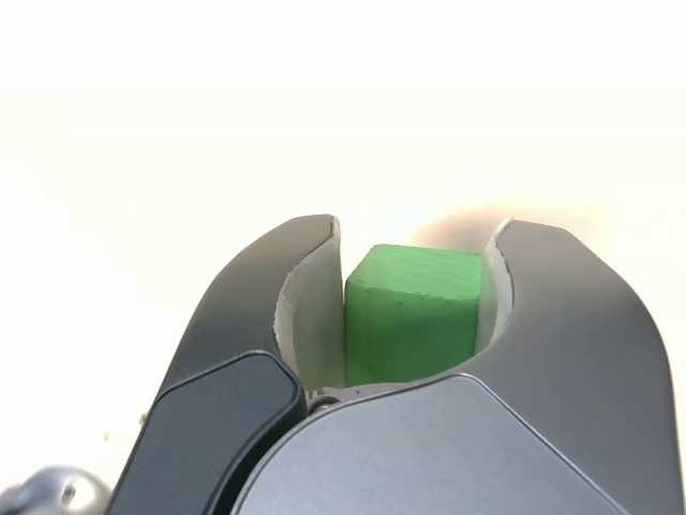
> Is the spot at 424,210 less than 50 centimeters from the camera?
yes
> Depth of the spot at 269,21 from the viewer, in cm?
about 26.9 centimeters
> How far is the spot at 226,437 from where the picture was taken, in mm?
about 62 millimeters
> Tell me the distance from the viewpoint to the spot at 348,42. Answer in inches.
about 10.5 inches
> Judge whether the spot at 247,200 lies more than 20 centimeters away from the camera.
yes
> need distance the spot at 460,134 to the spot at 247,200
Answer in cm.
about 15.3 centimeters
